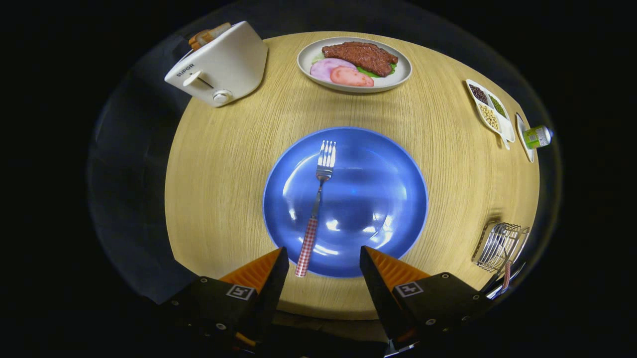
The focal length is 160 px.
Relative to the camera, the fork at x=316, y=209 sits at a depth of 8 inches.
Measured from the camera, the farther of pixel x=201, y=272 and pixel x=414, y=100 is pixel x=201, y=272.
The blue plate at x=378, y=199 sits 8 inches from the camera.
